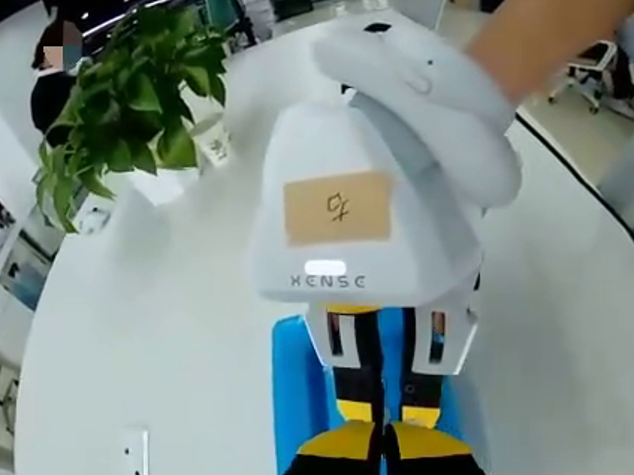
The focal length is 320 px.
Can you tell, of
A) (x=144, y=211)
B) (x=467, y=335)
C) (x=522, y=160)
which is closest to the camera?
(x=467, y=335)

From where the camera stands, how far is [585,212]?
0.839 feet

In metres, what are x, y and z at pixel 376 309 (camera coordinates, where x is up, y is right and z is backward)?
(-0.037, 0.030, -0.158)

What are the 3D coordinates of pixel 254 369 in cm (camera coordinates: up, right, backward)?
(-12.2, -6.3, -27.7)

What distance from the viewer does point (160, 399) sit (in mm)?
290

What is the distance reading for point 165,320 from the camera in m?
0.361

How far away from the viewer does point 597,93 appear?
1.424m

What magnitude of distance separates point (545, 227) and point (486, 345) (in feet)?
0.488

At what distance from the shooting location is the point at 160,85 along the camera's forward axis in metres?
0.372

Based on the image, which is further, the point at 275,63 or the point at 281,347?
the point at 275,63

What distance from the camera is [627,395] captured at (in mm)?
135

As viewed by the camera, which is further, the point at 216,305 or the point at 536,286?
the point at 216,305

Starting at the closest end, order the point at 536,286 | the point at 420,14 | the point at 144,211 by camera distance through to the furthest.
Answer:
1. the point at 536,286
2. the point at 144,211
3. the point at 420,14

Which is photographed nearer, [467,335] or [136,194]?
[467,335]

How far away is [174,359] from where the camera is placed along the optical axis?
31.8 centimetres

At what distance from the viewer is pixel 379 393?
0.500 ft

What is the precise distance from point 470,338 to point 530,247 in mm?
192

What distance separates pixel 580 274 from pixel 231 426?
1.190ft

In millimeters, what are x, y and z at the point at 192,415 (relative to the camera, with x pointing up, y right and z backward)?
(-172, -136, -266)

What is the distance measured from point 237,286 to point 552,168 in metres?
0.412

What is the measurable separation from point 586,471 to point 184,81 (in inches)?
26.43

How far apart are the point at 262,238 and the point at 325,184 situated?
0.071ft

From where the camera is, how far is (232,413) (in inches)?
10.04
